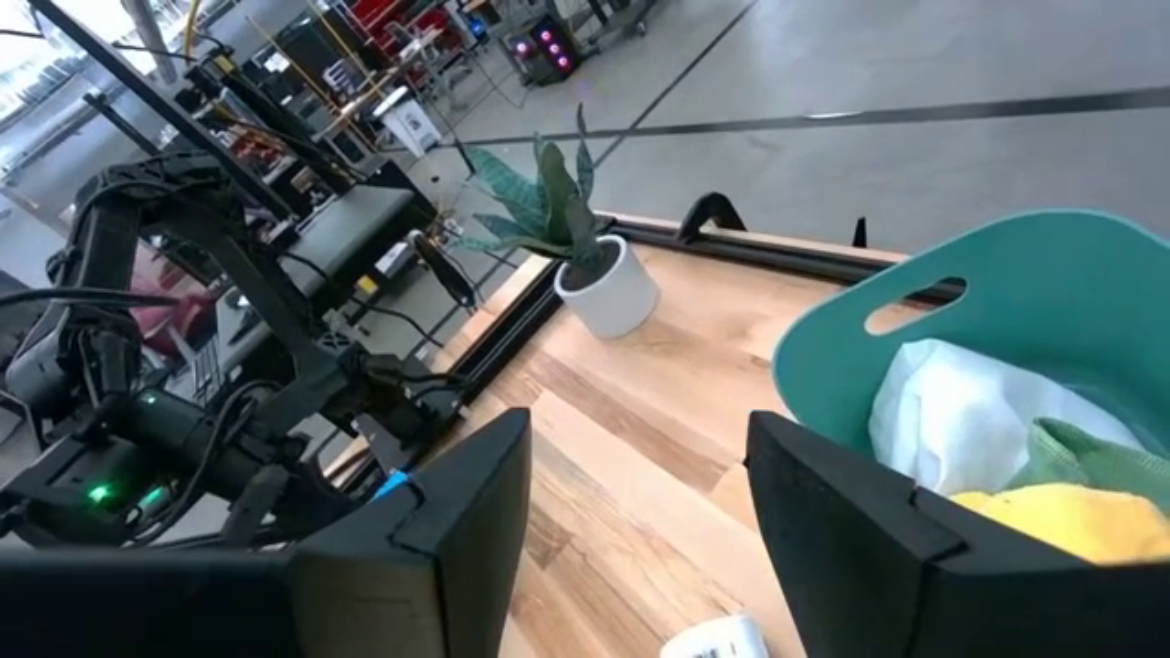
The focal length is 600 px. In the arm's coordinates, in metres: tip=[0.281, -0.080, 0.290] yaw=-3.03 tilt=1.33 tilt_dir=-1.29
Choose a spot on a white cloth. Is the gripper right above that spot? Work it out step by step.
White cloth: pixel (960, 403)
Spot straight below the gripper: below the image
Error right in the image ≈ 0.079 m
Error up in the image ≈ 0.155 m
Image right, in the arm's axes = (cos(yaw), sin(yaw)) = (cos(-3.03), sin(-3.03)) = (-0.994, -0.111)
Image up, in the arm's axes = (-sin(yaw), cos(yaw)) = (0.111, -0.994)
Move = error right × image right + error up × image up = 0.079 × (-0.994, -0.111) + 0.155 × (0.111, -0.994) = (-0.061, -0.163) m
New position = tip + move = (0.281, -0.080) + (-0.061, -0.163) = (0.220, -0.243) m
Length of the move = √((-0.061)² + (-0.163)²) = 0.174 m
Lined up (within 0.02 m)? 0.174 ≥ 0.02, so no
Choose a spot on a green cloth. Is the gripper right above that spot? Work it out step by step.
Green cloth: pixel (1074, 457)
Spot straight below the gripper: below the image
Error right in the image ≈ 0.104 m
Error up in the image ≈ 0.102 m
Image right, in the arm's axes = (cos(yaw), sin(yaw)) = (cos(-3.03), sin(-3.03)) = (-0.994, -0.111)
Image up, in the arm's axes = (-sin(yaw), cos(yaw)) = (0.111, -0.994)
Move = error right × image right + error up × image up = 0.104 × (-0.994, -0.111) + 0.102 × (0.111, -0.994) = (-0.092, -0.113) m
New position = tip + move = (0.281, -0.080) + (-0.092, -0.113) = (0.189, -0.193) m
Length of the move = √((-0.092)² + (-0.113)²) = 0.146 m
Lined up (within 0.02 m)? 0.146 ≥ 0.02, so no
